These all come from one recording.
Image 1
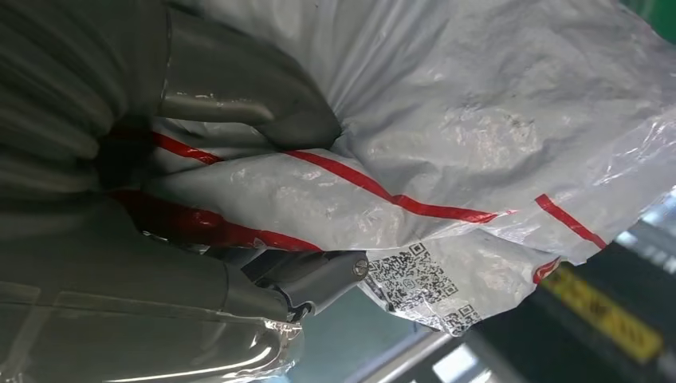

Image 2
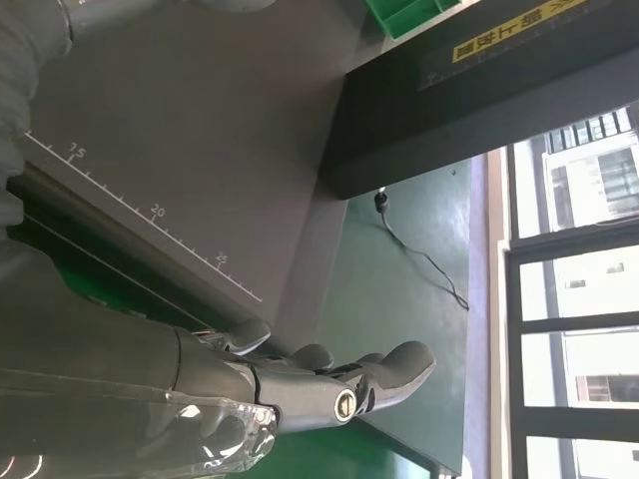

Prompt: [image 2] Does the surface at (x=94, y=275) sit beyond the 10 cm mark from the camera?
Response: Yes.

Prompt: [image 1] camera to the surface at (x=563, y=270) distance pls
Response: The distance between the lens and the surface at (x=563, y=270) is 26.0 cm.

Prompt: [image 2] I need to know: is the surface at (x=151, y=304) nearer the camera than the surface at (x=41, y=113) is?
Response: No.

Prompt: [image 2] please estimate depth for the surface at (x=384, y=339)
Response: The range from the camera to the surface at (x=384, y=339) is 46.0 cm.

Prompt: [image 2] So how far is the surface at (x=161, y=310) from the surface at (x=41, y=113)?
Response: Going straight from the surface at (x=161, y=310) to the surface at (x=41, y=113) covers 12.8 cm.

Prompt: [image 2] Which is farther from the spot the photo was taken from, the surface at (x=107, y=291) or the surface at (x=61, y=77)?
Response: Measured from the camera, the farther of the surface at (x=107, y=291) and the surface at (x=61, y=77) is the surface at (x=107, y=291).

